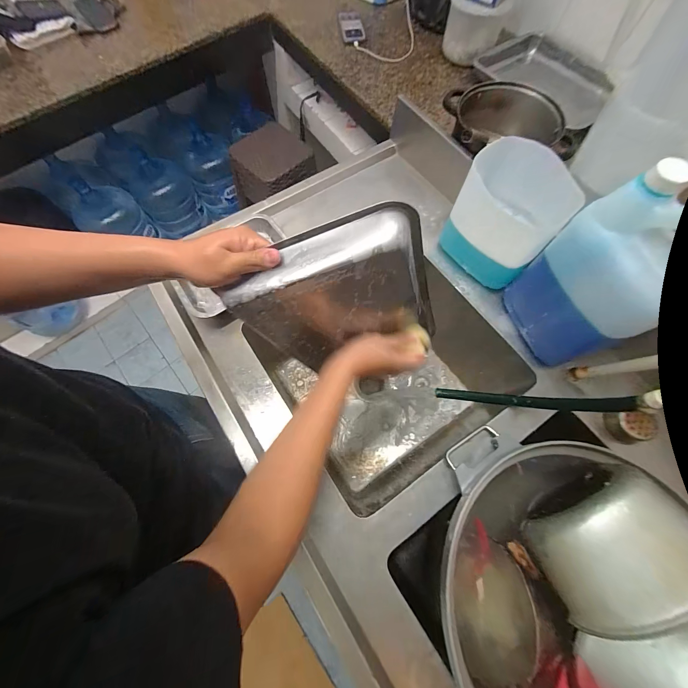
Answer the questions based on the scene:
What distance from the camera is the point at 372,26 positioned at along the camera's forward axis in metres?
1.001

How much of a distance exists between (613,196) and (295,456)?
54.5 cm

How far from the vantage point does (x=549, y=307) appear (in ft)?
1.689

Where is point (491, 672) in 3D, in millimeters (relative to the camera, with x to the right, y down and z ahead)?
(228, 509, 450)

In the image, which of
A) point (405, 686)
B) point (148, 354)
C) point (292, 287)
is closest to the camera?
point (292, 287)

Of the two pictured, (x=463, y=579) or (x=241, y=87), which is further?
(x=241, y=87)

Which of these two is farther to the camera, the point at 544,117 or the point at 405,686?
the point at 544,117

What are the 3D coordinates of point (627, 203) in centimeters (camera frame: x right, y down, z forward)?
(36.9, -18.3, 37.8)

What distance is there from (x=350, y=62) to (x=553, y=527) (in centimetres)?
131.4

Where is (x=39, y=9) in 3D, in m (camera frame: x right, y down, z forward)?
(-1.080, -1.187, 1.028)

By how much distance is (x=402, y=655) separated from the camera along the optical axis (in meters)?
0.434

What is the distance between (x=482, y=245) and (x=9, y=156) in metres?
1.634

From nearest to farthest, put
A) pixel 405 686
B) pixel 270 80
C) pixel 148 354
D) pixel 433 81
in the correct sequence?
pixel 405 686, pixel 433 81, pixel 270 80, pixel 148 354

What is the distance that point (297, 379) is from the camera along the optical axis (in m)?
0.889

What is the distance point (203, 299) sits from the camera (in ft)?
2.127

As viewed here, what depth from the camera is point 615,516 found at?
0.377 metres

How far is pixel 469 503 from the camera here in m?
0.469

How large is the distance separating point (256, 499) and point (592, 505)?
44.6 centimetres

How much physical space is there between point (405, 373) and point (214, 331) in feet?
1.828

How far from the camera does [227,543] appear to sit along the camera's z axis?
0.290 m

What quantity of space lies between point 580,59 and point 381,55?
1.966 feet

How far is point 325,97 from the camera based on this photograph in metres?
1.188

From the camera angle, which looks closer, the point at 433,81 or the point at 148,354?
the point at 433,81
